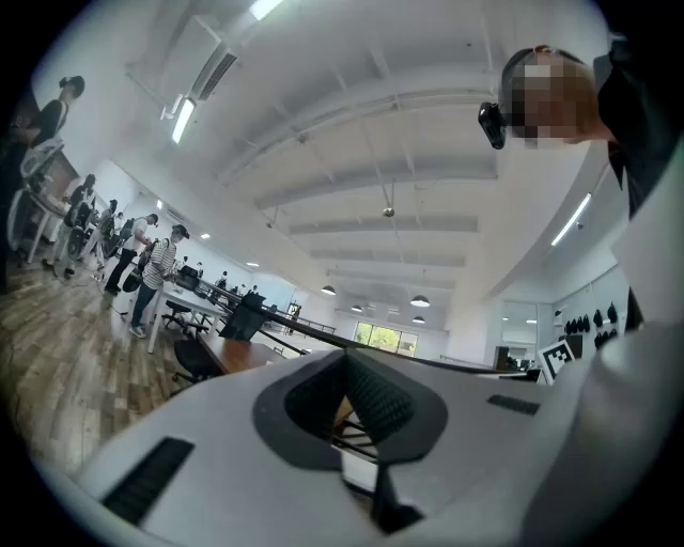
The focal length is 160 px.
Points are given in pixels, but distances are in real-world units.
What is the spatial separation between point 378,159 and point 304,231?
327.0cm

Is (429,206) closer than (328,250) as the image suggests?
Yes

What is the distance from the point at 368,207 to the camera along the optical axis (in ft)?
11.514

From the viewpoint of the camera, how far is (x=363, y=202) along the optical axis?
336.4cm

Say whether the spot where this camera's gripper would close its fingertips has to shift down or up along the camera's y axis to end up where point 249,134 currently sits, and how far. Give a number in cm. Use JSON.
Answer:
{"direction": "up", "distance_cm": 243.7}

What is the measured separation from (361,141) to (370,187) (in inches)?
32.11

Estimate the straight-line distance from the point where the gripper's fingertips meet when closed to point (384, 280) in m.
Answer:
6.110

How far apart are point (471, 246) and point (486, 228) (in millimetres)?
794

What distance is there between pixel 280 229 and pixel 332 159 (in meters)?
3.008

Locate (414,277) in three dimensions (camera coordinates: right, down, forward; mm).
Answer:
(2530, 200, 5511)

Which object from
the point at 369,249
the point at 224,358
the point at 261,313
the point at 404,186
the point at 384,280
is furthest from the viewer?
the point at 384,280

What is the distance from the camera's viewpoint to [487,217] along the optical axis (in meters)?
2.618

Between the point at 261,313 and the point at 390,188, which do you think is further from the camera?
the point at 390,188

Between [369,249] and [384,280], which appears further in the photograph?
[384,280]

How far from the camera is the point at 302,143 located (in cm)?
209.8

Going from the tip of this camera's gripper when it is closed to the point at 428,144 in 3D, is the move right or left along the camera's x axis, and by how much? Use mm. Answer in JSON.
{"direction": "right", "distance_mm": 1247}

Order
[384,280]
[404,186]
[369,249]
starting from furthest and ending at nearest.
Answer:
[384,280]
[369,249]
[404,186]

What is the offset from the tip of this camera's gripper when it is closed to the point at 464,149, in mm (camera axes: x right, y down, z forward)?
(1778, -1874, 1590)

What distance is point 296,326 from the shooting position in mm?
1385

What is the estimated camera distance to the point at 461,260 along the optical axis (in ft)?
13.717

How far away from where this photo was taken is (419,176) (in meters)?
2.272

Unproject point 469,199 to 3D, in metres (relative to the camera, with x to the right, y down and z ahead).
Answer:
(2.388, -1.377, 2.446)

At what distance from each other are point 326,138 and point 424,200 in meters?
2.146

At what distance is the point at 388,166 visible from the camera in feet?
7.933

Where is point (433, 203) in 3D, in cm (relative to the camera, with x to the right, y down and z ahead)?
(181.5, -138.4, 287.8)

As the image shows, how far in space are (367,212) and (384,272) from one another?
2.805 m

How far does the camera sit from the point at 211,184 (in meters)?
3.031
